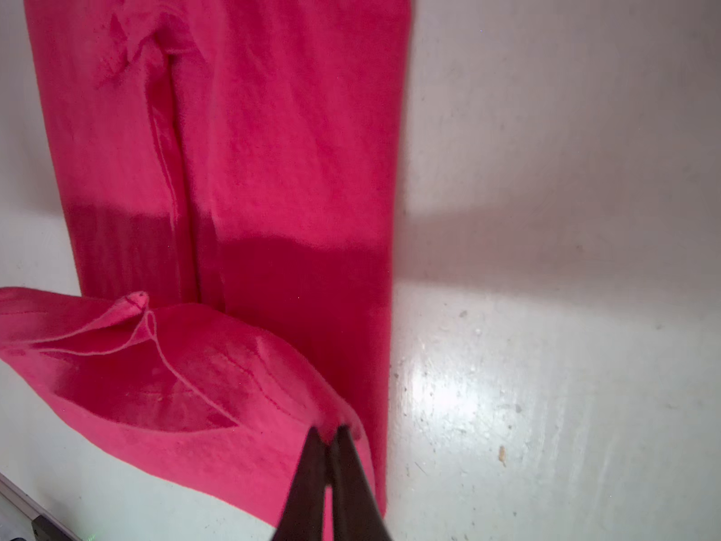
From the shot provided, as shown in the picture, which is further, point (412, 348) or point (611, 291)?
point (412, 348)

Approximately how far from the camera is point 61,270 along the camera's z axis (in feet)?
0.740

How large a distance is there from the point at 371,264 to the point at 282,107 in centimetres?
7.4

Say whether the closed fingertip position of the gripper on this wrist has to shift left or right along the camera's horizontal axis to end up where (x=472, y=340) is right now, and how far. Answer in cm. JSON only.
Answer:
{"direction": "right", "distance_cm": 5.8}

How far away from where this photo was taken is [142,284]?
0.602ft

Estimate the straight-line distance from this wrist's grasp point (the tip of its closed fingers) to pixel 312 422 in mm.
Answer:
9

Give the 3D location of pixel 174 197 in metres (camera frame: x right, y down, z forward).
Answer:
(-0.103, -0.038, 0.157)

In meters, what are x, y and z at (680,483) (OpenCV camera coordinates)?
(0.112, 0.070, 0.122)

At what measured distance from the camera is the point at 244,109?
5.04 inches

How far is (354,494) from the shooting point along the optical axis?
66 mm

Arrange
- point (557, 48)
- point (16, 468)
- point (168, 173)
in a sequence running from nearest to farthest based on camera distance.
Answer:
point (557, 48), point (168, 173), point (16, 468)

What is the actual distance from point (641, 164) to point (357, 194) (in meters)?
0.091

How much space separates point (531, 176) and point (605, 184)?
2.1 centimetres

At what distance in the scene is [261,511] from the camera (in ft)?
0.553

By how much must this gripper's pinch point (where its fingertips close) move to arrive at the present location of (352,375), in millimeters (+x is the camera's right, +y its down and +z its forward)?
(7, -2, 55)

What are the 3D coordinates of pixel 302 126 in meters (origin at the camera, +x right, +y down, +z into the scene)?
(-0.025, -0.057, 0.126)

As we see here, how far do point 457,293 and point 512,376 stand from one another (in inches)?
1.50

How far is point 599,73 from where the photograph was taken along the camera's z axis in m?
0.102

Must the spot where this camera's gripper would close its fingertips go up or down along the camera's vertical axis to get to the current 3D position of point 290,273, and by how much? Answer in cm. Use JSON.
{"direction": "up", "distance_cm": 4.8}

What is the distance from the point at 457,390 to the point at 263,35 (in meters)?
0.164

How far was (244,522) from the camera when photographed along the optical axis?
215 millimetres

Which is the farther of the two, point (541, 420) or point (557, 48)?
point (541, 420)

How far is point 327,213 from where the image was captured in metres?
0.132

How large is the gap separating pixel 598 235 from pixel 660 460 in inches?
3.15

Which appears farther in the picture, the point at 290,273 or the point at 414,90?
the point at 290,273

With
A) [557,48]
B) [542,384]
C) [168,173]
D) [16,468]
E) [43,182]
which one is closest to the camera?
[557,48]

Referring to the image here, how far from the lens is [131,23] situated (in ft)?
0.449
